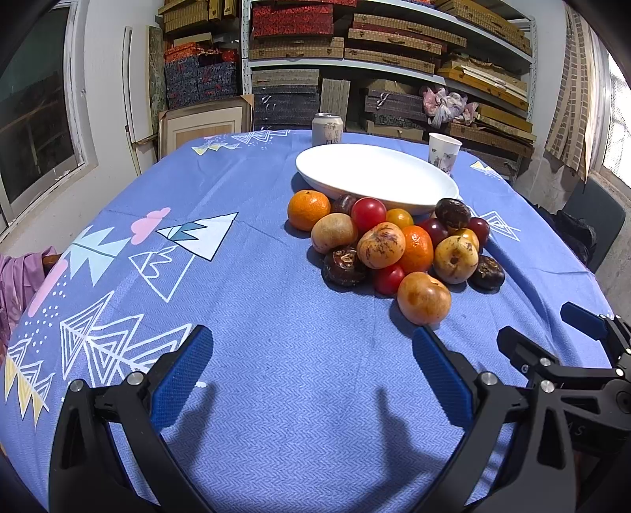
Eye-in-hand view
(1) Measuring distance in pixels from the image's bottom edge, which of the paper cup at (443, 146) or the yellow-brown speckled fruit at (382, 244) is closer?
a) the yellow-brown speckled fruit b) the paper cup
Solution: a
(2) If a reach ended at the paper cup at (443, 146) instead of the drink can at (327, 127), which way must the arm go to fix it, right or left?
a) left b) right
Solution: a
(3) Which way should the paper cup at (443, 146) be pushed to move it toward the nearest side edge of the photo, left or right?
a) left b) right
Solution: b
